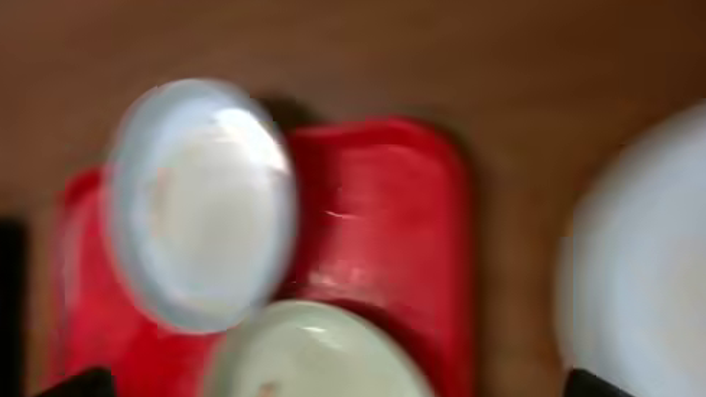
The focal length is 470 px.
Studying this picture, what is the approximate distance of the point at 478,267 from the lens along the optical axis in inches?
9.90

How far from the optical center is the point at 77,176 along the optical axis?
0.45 meters

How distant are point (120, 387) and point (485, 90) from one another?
0.38 meters

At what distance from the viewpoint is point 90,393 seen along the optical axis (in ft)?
0.27

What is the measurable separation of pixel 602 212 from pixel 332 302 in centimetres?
15.8

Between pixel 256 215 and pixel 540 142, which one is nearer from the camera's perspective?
pixel 540 142

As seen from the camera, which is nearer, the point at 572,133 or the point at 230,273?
the point at 572,133

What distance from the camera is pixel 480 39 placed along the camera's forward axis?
0.26m

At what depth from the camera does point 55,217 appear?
46.4 centimetres

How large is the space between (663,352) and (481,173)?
0.382 feet

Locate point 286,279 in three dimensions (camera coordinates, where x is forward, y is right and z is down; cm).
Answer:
(31.0, -4.4, 5.4)

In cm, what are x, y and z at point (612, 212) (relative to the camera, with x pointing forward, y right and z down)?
(21.7, 11.9, 0.7)

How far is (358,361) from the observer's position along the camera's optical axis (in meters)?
0.27

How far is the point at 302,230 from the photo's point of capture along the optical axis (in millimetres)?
306

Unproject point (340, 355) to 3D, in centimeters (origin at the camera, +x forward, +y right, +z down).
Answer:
(28.0, -0.8, 9.5)

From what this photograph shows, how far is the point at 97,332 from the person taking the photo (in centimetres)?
41.2

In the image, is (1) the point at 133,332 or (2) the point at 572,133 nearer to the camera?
(2) the point at 572,133

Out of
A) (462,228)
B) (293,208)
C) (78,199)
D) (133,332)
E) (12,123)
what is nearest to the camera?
(462,228)

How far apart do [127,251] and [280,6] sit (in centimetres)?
23.0

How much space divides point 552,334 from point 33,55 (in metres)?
0.57

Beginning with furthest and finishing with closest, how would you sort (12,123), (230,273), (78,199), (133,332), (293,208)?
(12,123), (78,199), (133,332), (230,273), (293,208)

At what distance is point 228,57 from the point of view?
1.169ft

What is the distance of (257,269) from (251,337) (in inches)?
1.84
